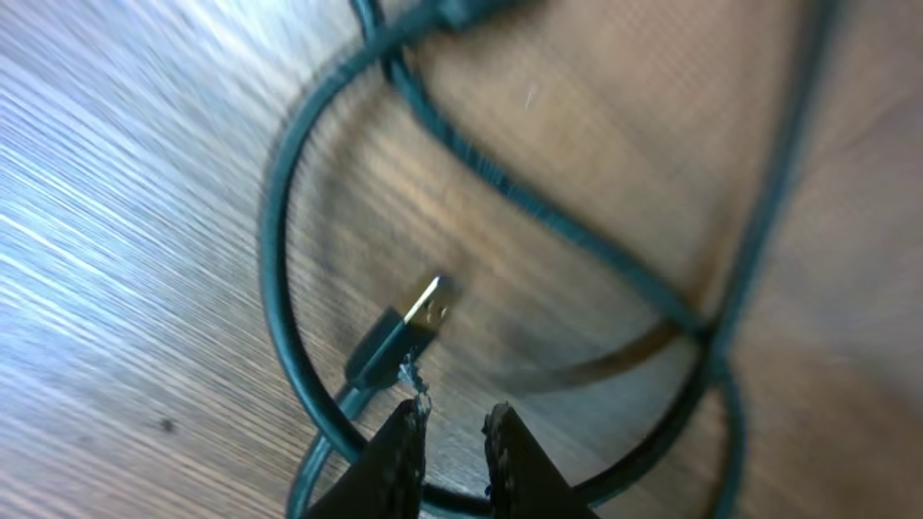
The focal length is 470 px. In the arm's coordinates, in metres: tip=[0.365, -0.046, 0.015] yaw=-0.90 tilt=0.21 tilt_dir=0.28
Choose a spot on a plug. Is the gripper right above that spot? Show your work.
Plug: at (401, 333)
Where the gripper would land: (451, 361)
Error right in the image ~ -0.012 m
Error up in the image ~ 0.009 m
Image right, in the arm's axes = (cos(yaw), sin(yaw)) = (cos(-0.90), sin(-0.90)) = (0.622, -0.783)
Image up, in the arm's axes = (-sin(yaw), cos(yaw)) = (0.783, 0.622)
Move = error right * image right + error up * image up = -0.012 * (0.622, -0.783) + 0.009 * (0.783, 0.622) = (0.000, 0.015) m
New position = tip + move = (0.365, -0.046) + (0.000, 0.015) = (0.365, -0.031) m
Length of the move = sqrt(0.000**2 + 0.015**2) = 0.015 m
Lined up (within 0.02 m)? 0.015 < 0.02, so yes
